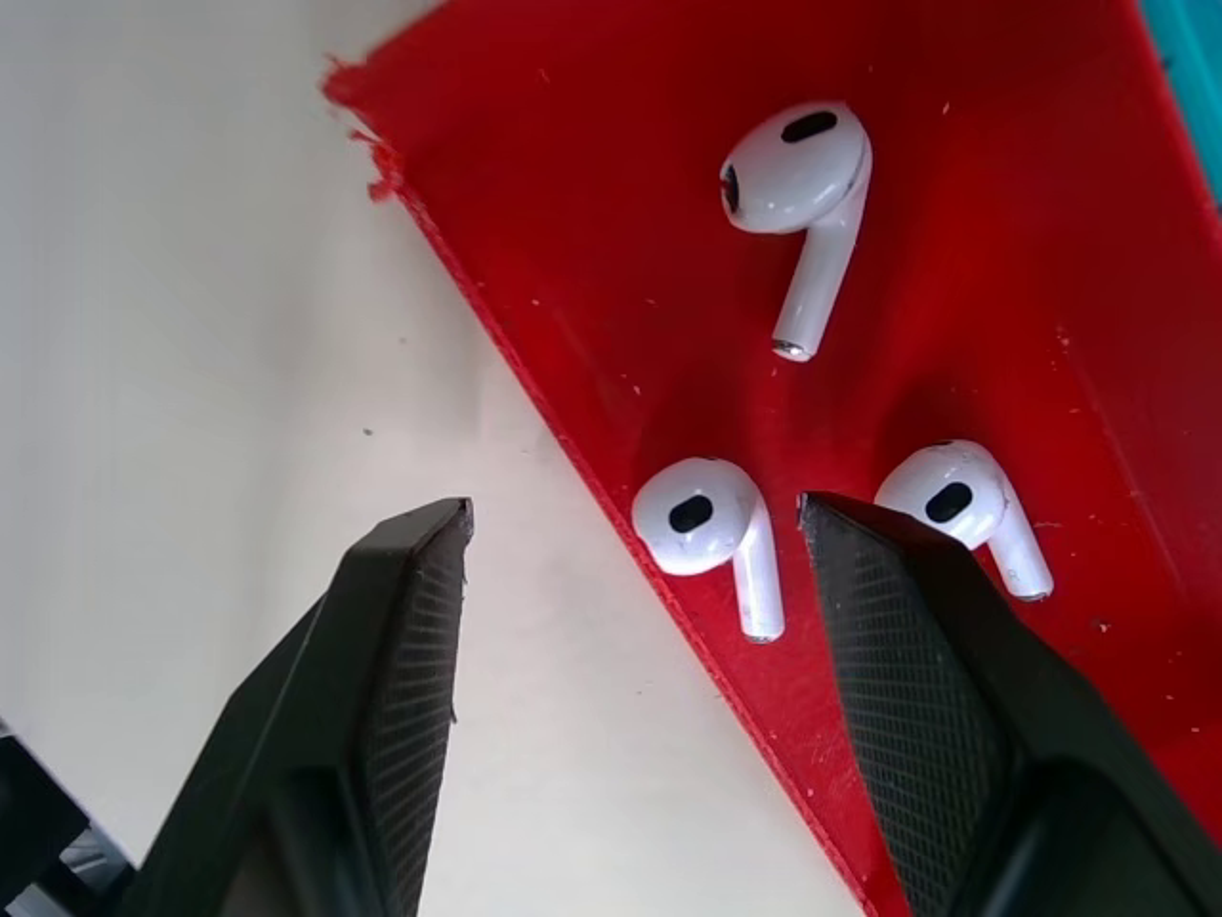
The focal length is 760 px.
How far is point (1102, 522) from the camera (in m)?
0.128
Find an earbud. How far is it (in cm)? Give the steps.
Location: (795, 176)
Endpoints: (797, 107), (797, 360)
Size in the image = 360 - 107 = 253 px
True size ≈ 3.5 cm
Depth = focal length · true size / size in the image = 760 · 3.5 / 253 = 10.5 cm
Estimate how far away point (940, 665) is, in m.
0.065
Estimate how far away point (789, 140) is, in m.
0.098
